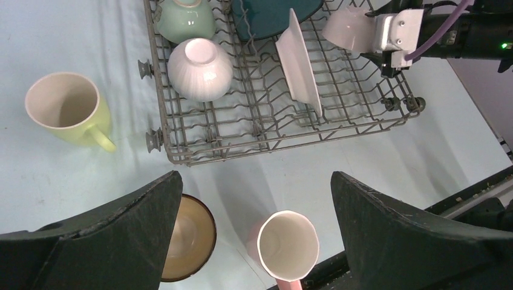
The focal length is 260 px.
Query: Does pushing the gripper 68 centimeters ahead make its fingertips overshoot the white bowl at (x=200, y=69)?
Result: Yes.
Query: Should the gripper translate right or left in the image frame to decrease separation from the brown bowl at (x=195, y=232)?
Result: left
Query: What is the camera-frame offset (left/right, up/down, forward/back) of the brown bowl at (x=195, y=232) relative to the white bowl at (x=200, y=69)? [cm] Use signs: + is right and up and forward.
Result: -0.2, -25.4, -2.9
